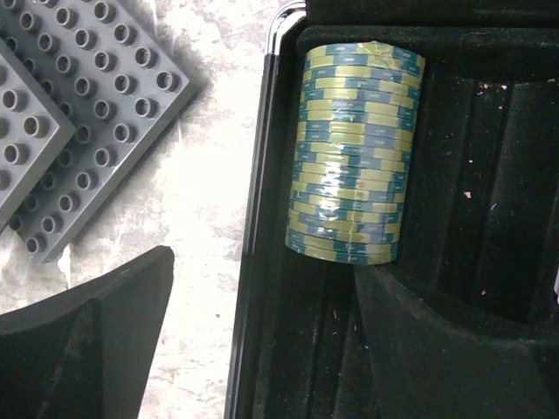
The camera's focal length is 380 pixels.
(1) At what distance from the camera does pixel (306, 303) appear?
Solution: Measured from the camera, pixel (306, 303) is 6.2 inches away.
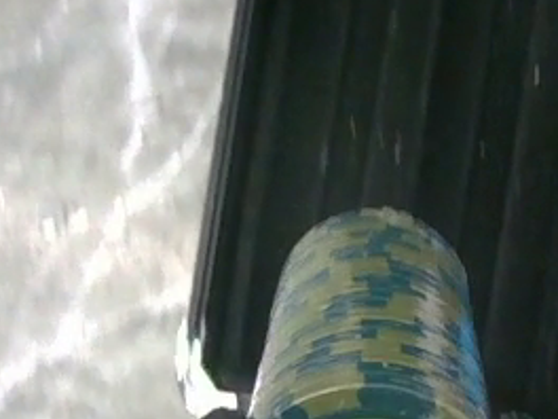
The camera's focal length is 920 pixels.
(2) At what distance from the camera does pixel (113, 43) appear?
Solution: Measured from the camera, pixel (113, 43) is 12.4 inches away.
